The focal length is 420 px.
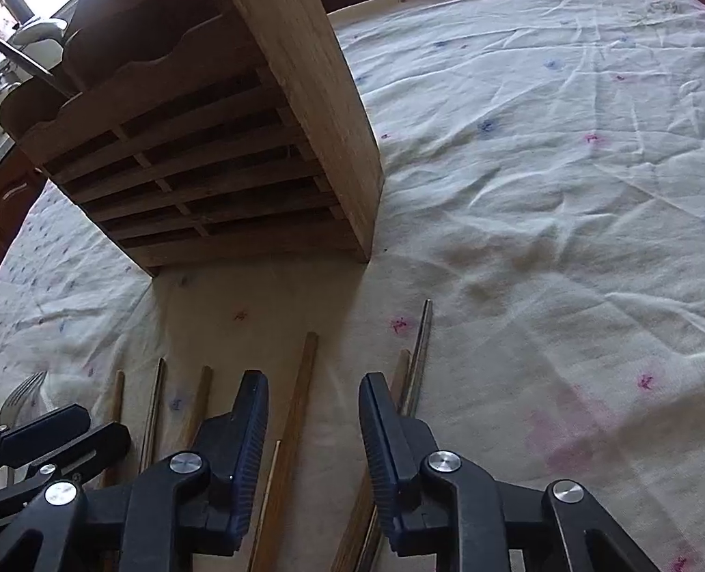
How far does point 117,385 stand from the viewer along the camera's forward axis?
0.614 feet

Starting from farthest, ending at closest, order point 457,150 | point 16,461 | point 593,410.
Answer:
1. point 457,150
2. point 16,461
3. point 593,410

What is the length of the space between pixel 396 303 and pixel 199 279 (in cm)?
11.1

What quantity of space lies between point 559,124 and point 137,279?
0.850 ft

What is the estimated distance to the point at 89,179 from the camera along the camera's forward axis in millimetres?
170

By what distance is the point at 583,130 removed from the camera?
7.18 inches

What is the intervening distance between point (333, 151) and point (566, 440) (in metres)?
0.129

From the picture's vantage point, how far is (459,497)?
68 millimetres

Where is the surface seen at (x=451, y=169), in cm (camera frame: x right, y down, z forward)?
(5.0, -5.6, 19.8)

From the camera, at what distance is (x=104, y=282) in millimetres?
249

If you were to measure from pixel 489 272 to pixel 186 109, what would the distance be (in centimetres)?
12.7

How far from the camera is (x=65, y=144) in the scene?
0.484 feet

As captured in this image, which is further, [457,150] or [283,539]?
[457,150]

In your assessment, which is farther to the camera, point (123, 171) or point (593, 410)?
point (123, 171)

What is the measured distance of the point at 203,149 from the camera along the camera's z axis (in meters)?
0.144

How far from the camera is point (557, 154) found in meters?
0.179

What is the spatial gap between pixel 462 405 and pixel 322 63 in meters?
0.132

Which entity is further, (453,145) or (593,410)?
(453,145)

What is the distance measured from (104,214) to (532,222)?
20.5cm

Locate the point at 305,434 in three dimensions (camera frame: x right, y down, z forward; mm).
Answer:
(-16, 54, 145)

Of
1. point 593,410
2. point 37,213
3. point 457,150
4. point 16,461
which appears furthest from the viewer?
point 37,213

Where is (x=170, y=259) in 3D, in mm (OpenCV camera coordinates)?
(-99, -14, 215)

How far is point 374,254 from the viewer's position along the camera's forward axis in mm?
184
